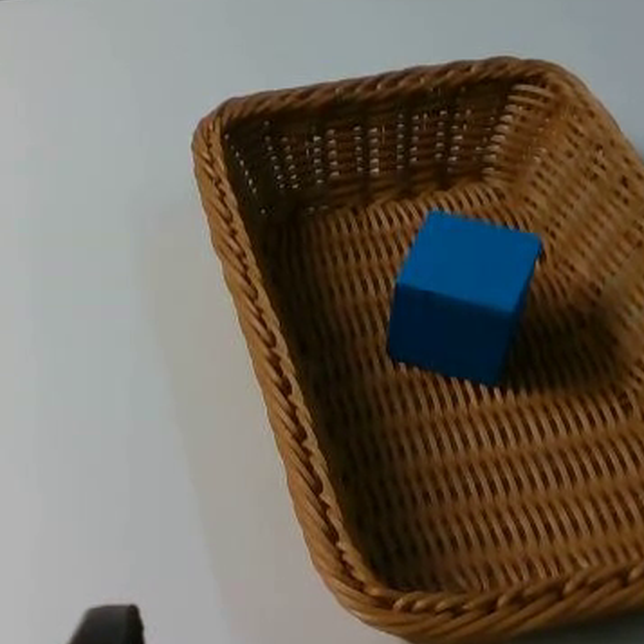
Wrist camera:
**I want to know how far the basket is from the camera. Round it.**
47 cm

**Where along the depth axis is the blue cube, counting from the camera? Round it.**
47 cm

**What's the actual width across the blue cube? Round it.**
5 cm

